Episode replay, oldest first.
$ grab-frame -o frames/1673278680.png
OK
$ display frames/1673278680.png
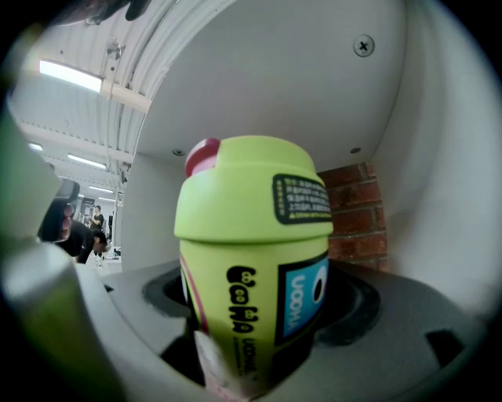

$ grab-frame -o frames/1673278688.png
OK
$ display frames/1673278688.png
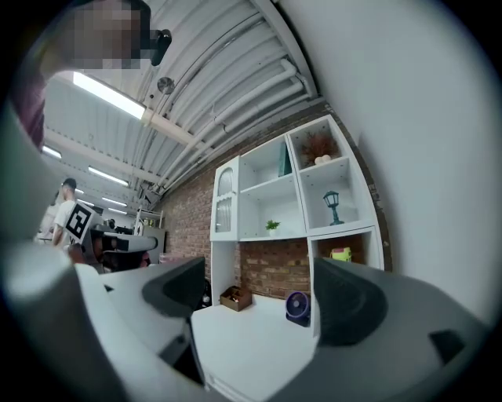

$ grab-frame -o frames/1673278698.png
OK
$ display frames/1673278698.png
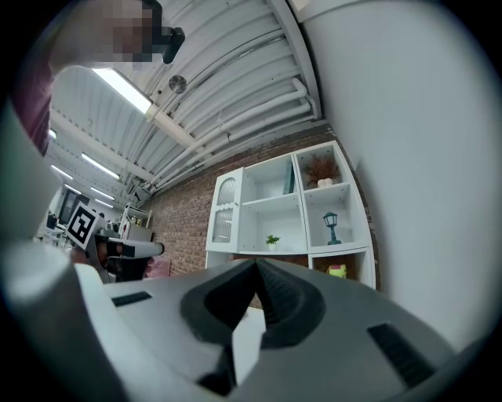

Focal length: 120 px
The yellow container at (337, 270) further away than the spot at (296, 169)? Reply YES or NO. NO
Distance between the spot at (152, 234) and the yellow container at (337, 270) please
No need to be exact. about 310 cm
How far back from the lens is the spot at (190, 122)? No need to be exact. about 152 cm
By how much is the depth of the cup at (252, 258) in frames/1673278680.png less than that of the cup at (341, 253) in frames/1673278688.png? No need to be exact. 35 cm
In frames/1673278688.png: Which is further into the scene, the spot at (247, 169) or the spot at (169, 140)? the spot at (169, 140)
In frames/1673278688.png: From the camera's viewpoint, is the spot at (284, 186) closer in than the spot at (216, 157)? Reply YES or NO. YES
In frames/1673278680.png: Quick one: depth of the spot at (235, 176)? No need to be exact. about 6 cm
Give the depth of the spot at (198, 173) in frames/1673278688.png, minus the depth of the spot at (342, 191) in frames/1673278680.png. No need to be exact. 185 cm
